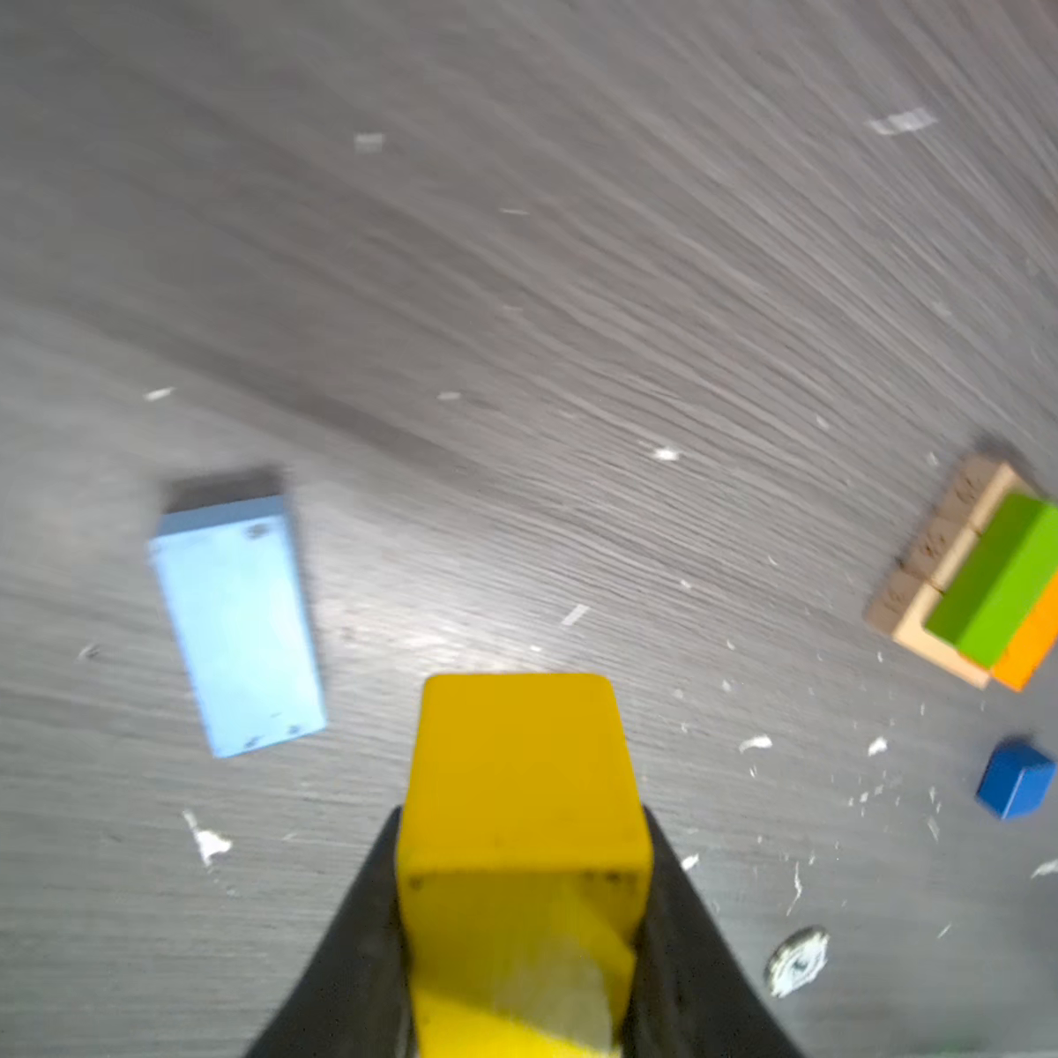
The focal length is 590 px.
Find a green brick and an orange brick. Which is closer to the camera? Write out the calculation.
Green brick: at (1026, 541), depth: about 21.7 cm
Orange brick: at (1038, 633), depth: about 24.0 cm
Comparison: 21.7 < 24.0
Answer: green brick
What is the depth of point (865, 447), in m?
0.216
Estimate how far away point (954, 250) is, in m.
0.202
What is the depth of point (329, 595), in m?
0.168
